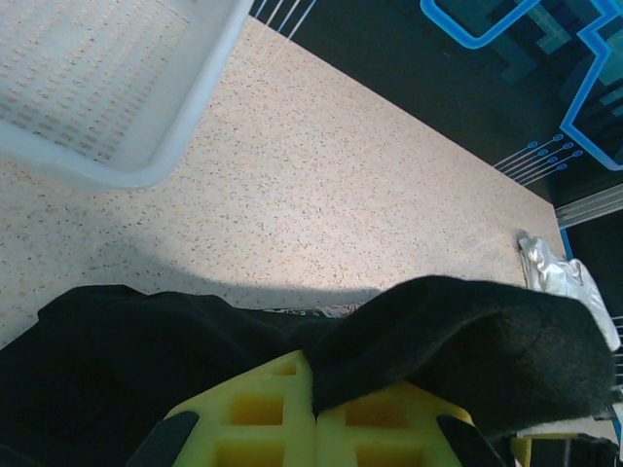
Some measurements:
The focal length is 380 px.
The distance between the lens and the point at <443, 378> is seven centimetres.
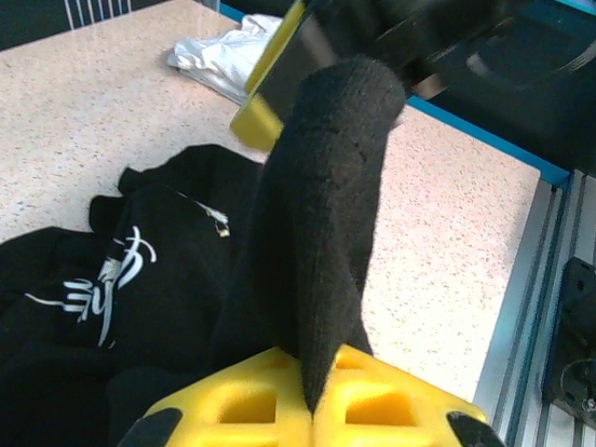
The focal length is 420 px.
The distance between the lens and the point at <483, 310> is forty-two centimetres.
